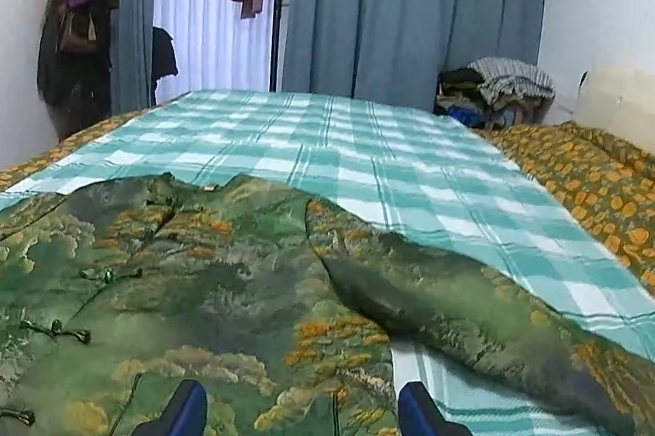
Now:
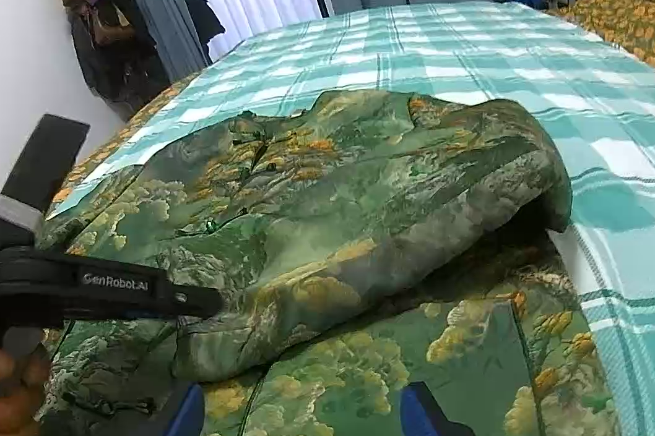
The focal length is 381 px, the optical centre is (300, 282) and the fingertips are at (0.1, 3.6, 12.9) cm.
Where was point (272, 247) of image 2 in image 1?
[155, 310]
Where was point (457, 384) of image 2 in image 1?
out of view
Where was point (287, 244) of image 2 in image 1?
[168, 311]
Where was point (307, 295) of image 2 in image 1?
[175, 356]
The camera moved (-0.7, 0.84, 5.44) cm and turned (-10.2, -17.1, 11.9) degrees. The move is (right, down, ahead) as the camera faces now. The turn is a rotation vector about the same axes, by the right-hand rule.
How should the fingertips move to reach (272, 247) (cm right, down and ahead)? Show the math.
In image 1: (155, 310)
Lens distortion: too large to triangulate
Depth by eye ≈ 25.6 cm
Right of the camera = (x - centre x) * depth / focal length = (272 - 300) * 25.6 / 381 = -1.9 cm
Down from the camera = (y - centre y) * depth / focal length = (247 - 282) * 25.6 / 381 = -2.4 cm
From the fingertips = (right, down, depth) - fingertips = (-1.9, -2.4, 25.6) - (0.1, 3.6, 12.9) = (-2.0, -6.0, 12.7) cm
Would closing now pinch that exact spot? no
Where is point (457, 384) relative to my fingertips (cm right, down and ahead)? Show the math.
In image 1: out of view, so can't triangulate
Depth by eye ≈ 15.7 cm
Right of the camera ≈ 7.0 cm
Down from the camera ≈ 4.6 cm
From the fingertips = (right, down, depth) - fingertips = (7.0, 4.6, 15.7) - (0.1, 3.6, 12.9) = (6.9, 1.0, 2.8) cm
Would closing now pinch that exact spot? no
